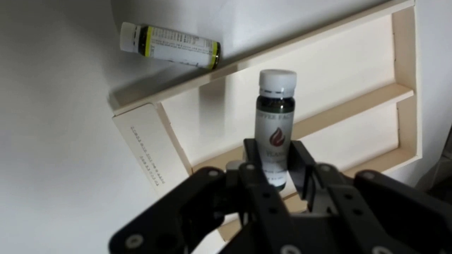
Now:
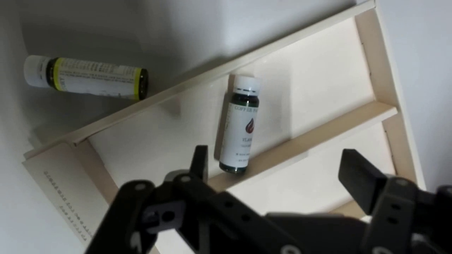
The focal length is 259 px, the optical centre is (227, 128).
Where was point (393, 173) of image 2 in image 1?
[396, 144]
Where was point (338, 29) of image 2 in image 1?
[377, 20]
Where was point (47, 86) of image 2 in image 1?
[136, 51]
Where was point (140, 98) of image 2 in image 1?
[213, 68]
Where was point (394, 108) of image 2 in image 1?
[411, 91]
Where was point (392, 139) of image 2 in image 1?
[402, 116]
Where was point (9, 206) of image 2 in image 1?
[85, 154]
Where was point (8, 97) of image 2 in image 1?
[93, 58]
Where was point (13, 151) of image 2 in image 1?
[92, 107]
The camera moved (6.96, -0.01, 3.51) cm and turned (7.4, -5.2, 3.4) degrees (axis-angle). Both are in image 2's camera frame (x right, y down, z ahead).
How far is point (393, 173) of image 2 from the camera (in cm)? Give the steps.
Match in image 1: (396, 144)
Lens distortion: small
With the camera's turn undone = (396, 144) rotated by (-7.4, 5.2, -3.4) degrees = (436, 169)
Parallax in x = 436 - 393 = 43 px
Pixels from centre = 436 - 227 = 209 px
Depth = (focal length * move right - pixels from centre * move ahead) / parallax = (259 * 6.96 - 209 * 3.51) / 43 = (1802.64 - 733.59) / 43 = 1069.05 / 43 = 24.9 cm
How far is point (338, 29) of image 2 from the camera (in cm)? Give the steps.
Match in image 1: (377, 20)
Lens distortion: small
With the camera's turn undone = (377, 20) rotated by (-7.4, 5.2, -3.4) degrees = (396, 43)
Parallax in x = 396 - 338 = 58 px
Pixels from centre = 396 - 227 = 169 px
Depth = (focal length * move right - pixels from centre * move ahead) / parallax = (259 * 6.96 - 169 * 3.51) / 58 = (1802.64 - 593.19) / 58 = 1209.45 / 58 = 20.9 cm
